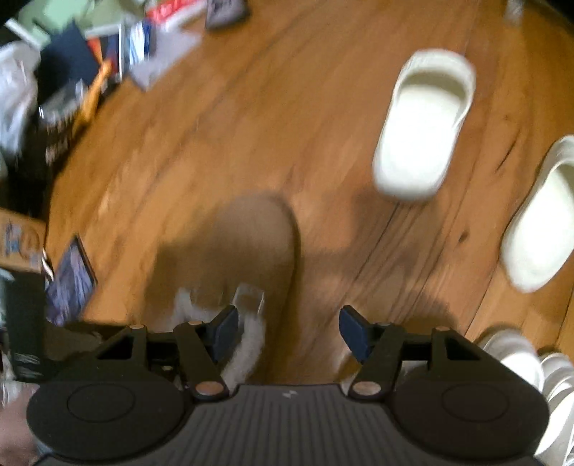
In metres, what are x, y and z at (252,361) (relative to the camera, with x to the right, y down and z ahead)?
(-0.040, 0.129, 0.281)

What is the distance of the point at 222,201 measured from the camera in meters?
0.342

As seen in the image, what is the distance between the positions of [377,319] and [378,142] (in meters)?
0.211

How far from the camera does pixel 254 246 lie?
0.316 m

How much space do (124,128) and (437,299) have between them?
2.072 ft

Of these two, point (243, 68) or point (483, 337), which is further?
point (243, 68)

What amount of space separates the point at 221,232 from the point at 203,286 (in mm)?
72

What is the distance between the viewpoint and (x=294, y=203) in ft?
1.035

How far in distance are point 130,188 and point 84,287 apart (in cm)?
20.6

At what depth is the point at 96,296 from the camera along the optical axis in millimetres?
373

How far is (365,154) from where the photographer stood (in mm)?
307

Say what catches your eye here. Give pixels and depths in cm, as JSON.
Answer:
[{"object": "tan boot", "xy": [248, 244], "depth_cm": 31.9}]

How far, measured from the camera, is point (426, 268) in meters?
0.261

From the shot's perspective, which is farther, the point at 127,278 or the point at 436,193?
the point at 127,278

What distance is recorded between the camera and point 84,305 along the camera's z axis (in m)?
0.381

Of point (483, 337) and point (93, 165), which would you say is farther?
point (93, 165)

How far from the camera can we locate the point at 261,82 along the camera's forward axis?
15.03 inches

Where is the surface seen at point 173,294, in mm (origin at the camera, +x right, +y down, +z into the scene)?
(-152, 65, 330)
